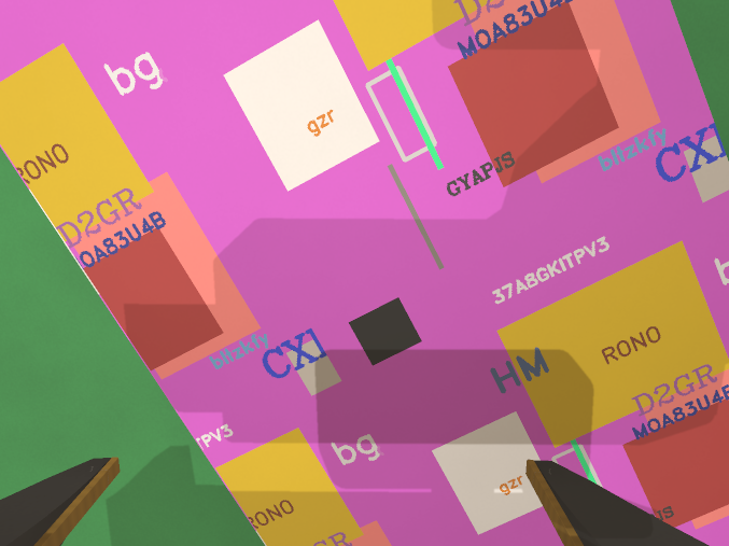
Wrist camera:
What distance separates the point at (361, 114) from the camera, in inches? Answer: Around 4.8 inches
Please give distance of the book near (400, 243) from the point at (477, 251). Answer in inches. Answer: Around 0.9 inches
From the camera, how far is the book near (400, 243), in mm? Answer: Around 130 millimetres
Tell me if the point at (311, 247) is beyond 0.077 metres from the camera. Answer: Yes
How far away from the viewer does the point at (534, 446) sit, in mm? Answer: Around 143 millimetres
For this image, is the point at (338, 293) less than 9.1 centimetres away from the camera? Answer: No
